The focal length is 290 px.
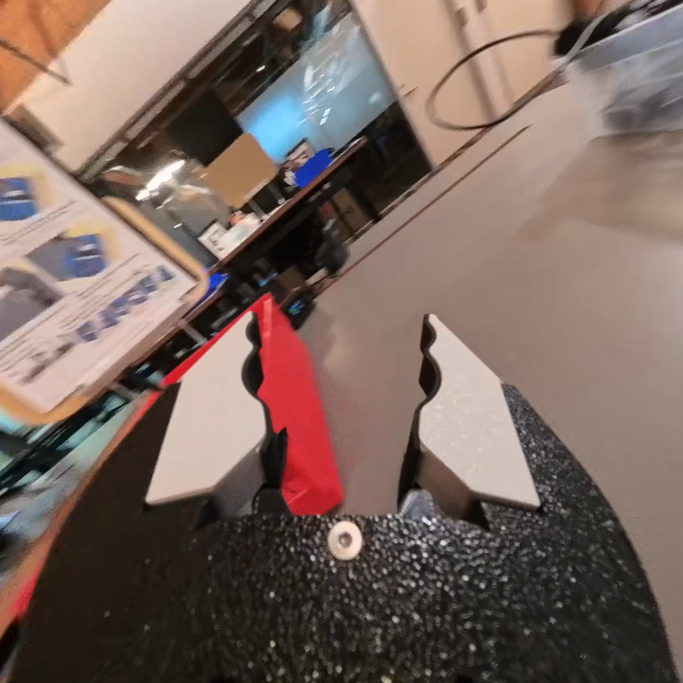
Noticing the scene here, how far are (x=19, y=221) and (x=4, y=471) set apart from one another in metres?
2.574

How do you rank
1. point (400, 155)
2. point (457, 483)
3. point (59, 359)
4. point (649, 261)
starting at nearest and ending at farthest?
point (457, 483) → point (649, 261) → point (59, 359) → point (400, 155)

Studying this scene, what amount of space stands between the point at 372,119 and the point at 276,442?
4.360m

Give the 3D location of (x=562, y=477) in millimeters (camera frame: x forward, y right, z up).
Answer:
(64, 49, -30)

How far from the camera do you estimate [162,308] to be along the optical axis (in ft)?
1.599

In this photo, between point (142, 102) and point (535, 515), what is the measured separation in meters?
4.379

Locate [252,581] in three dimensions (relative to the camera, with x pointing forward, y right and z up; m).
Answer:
(0.045, -0.014, -0.038)

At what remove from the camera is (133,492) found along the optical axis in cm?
6.0

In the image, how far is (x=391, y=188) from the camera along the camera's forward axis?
3.874 m

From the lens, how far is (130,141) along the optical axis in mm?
3177

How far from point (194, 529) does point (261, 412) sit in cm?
2.9

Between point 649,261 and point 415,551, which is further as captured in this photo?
point 649,261

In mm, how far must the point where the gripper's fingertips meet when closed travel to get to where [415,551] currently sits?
116

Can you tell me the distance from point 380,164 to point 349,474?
4278 mm

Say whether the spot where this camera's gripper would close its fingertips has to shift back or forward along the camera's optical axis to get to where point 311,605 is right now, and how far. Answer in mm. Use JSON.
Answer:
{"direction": "back", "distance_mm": 109}

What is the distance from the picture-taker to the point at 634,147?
0.306 m

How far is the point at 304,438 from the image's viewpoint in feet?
0.696

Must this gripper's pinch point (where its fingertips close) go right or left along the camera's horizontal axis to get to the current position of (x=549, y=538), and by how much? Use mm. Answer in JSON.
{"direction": "right", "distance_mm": 39}

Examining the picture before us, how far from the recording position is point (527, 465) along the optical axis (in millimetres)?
66

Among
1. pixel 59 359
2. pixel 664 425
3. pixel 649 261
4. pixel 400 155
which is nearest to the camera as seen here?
pixel 664 425

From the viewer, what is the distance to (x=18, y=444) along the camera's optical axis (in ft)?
4.450

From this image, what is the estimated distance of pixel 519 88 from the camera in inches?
143.44

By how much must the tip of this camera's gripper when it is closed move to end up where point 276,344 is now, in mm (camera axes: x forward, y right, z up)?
(126, -63, -18)

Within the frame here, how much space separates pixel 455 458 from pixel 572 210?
348mm

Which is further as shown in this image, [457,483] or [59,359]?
[59,359]

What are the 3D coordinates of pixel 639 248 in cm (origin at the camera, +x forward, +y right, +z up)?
(21.3, 22.2, 7.0)

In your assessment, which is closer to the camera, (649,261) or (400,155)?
(649,261)
